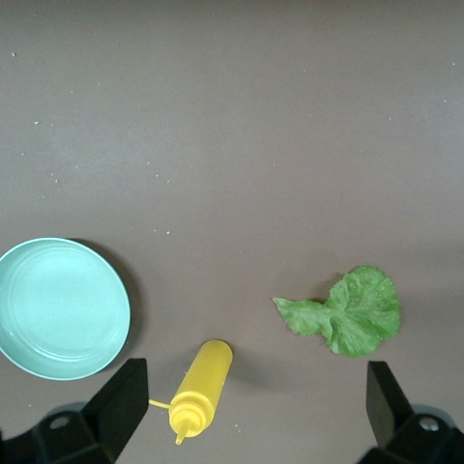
Q: If you widened the canvas to add room next to the yellow squeeze bottle at (193, 403) on the side away from the green lettuce leaf, which edge would you extend, left or right?
A: left
Q: Would it be wrong to say the green lettuce leaf is in the left half of the picture?
A: yes
